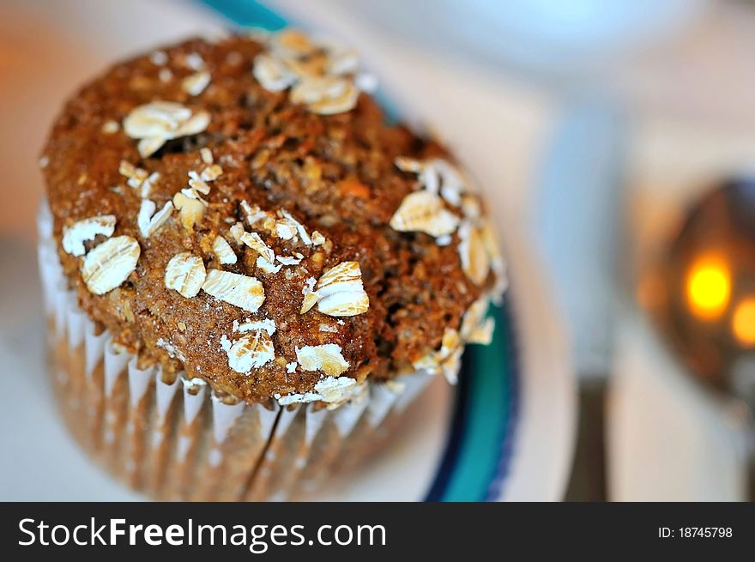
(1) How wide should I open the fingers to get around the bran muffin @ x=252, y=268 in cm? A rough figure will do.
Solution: 7 cm
